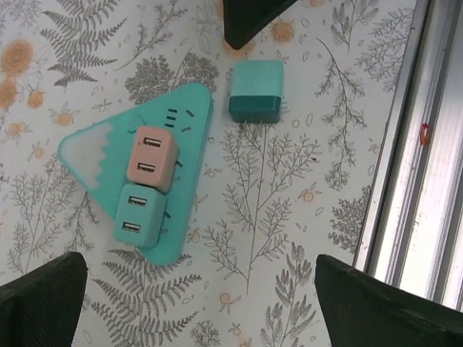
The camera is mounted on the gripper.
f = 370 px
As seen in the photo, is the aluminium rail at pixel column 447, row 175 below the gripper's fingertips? No.
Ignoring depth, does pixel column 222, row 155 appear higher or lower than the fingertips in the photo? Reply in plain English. In the photo, pixel column 222, row 155 appears higher than the fingertips.
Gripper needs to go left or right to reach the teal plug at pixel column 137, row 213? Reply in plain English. Relative to the gripper, the teal plug at pixel column 137, row 213 is on the left.
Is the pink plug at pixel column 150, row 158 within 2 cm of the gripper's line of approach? No
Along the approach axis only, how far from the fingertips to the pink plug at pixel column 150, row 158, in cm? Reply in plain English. The fingertips would draw even with the pink plug at pixel column 150, row 158 after a forward move of 11.1 cm.
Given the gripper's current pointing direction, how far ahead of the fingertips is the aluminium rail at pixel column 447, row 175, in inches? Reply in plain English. The remaining forward travel before the fingers are even with the aluminium rail at pixel column 447, row 175 is 4.8 in.
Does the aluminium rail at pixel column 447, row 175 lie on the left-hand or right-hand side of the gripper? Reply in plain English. The lateral correction needed for the aluminium rail at pixel column 447, row 175 is to the right.
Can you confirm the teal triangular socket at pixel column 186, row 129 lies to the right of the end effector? No
